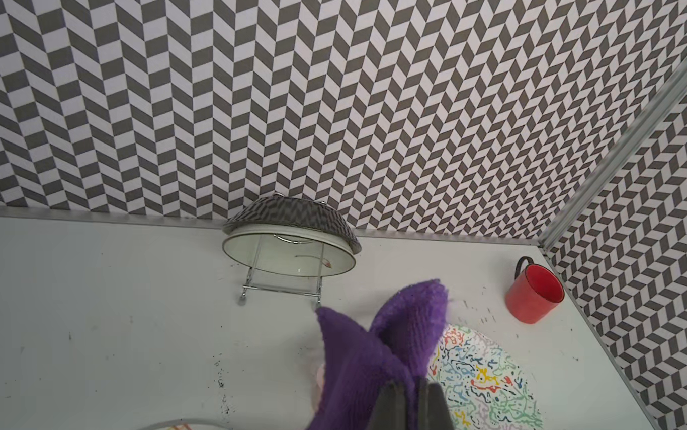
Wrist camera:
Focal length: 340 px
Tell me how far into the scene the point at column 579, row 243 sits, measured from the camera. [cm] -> 80.6 cm
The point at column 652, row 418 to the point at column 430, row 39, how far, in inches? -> 32.3 in
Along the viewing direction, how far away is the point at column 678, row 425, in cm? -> 61.2 cm
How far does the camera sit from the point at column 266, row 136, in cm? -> 54.8 cm
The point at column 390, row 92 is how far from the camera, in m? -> 0.525 m
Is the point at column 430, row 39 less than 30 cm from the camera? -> No
